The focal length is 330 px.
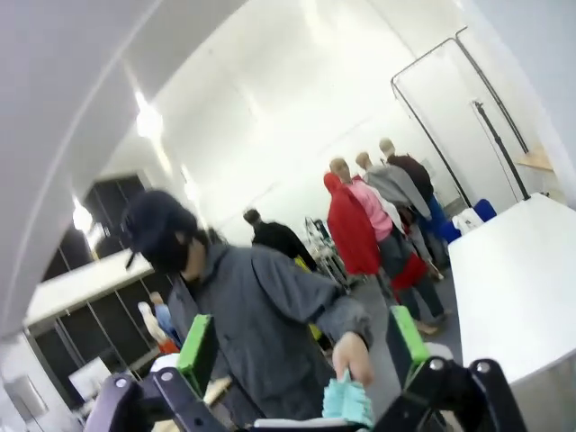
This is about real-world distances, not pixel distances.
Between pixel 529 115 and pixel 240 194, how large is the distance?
5637mm

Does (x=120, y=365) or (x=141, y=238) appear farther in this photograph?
(x=120, y=365)

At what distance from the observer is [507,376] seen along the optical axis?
0.534 meters

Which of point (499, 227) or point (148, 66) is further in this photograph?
point (148, 66)

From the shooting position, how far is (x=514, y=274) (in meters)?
0.862

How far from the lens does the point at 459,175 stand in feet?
10.001

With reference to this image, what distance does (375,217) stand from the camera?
7.653 ft

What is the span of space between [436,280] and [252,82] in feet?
15.603

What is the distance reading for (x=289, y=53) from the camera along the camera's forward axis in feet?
17.771

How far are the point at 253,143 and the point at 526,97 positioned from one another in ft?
17.588

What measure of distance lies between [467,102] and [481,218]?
1.530 meters

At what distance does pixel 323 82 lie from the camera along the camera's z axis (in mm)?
5388

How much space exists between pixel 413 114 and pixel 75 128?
314.2 centimetres

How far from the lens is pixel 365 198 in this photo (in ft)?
7.749

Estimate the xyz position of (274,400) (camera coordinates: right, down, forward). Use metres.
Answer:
(-0.039, 0.480, 0.785)

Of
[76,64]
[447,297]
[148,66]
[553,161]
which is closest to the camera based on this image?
[553,161]

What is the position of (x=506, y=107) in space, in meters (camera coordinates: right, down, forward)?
(2.238, -1.190, 2.650)

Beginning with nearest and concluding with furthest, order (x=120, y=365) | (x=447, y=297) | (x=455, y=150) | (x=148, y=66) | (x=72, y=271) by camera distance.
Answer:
(x=148, y=66) → (x=447, y=297) → (x=455, y=150) → (x=72, y=271) → (x=120, y=365)

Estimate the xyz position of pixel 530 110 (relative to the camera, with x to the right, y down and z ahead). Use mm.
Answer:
(1049, -490, 1063)

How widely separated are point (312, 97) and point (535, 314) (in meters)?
5.474

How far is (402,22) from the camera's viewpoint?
4.906m

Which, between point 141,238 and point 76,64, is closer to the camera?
point 141,238

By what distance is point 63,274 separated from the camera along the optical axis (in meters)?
5.661
